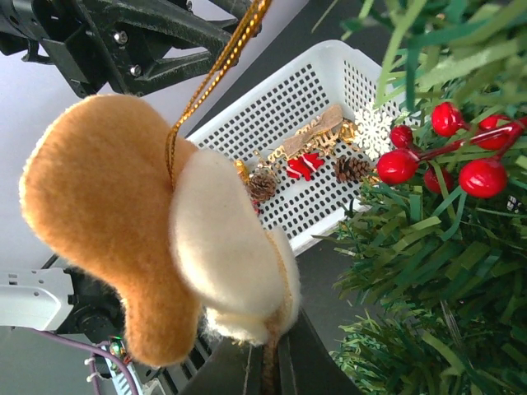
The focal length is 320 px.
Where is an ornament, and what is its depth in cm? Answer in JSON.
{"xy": [483, 176], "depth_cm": 6.5}
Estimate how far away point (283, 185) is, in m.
0.52
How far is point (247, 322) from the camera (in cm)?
7.1
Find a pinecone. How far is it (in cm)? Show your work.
Location: (350, 169)
Edges: (352, 157), (352, 180)
Apparent size = 180 - 157 = 23 px
Real size: about 3.2 cm
Distance = focal length * real size / apparent size = 320 * 3.2 / 23 = 44.5 cm
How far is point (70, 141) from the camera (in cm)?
6.3
